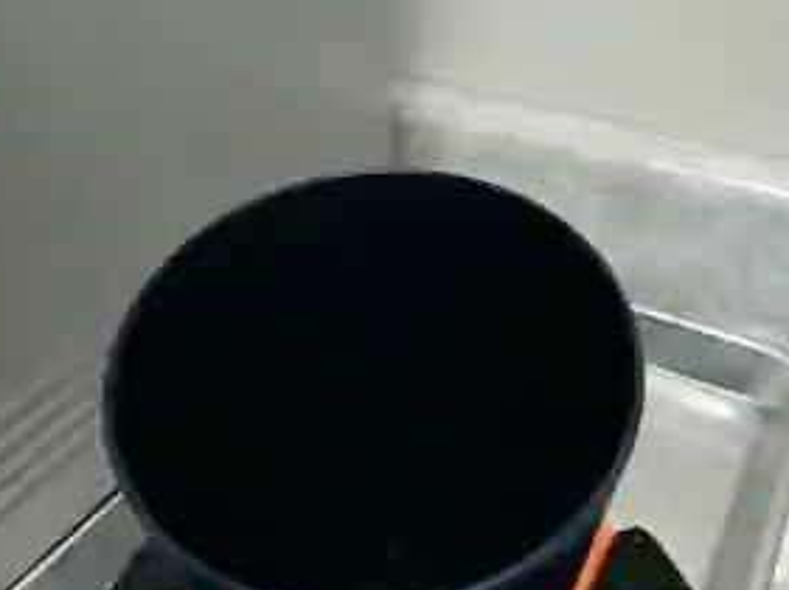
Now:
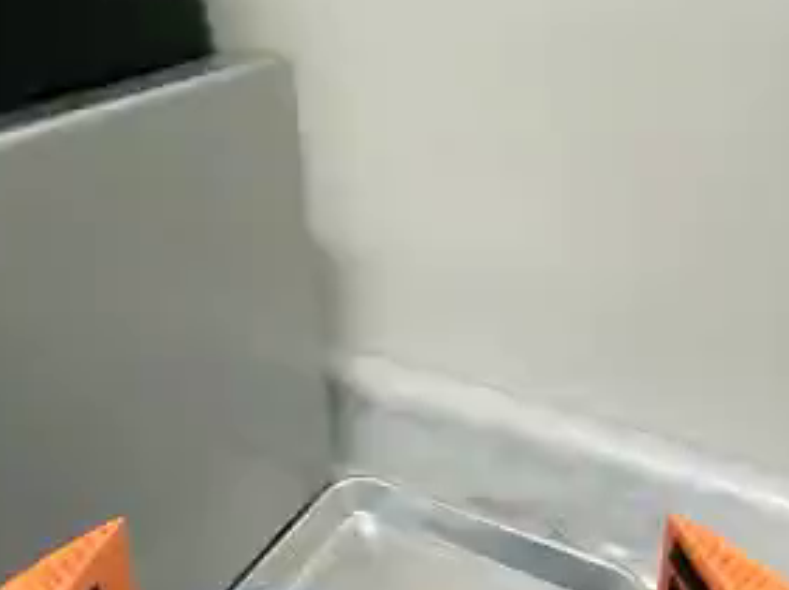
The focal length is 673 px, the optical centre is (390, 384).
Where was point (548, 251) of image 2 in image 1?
out of view
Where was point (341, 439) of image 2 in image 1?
hidden
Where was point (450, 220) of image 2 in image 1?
out of view
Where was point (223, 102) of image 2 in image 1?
out of view
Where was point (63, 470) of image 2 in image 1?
[15, 82]
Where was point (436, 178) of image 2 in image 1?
out of view
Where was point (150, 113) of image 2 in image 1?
out of view
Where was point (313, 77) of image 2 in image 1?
out of view
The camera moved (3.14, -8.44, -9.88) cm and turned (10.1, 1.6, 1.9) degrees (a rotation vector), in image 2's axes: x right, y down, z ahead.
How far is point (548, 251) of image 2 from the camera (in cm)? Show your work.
In image 1: out of view, so can't triangulate
Estimated depth ≈ 40.8 cm
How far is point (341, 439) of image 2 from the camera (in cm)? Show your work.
In image 1: hidden, so can't triangulate
Estimated depth ≈ 53.9 cm
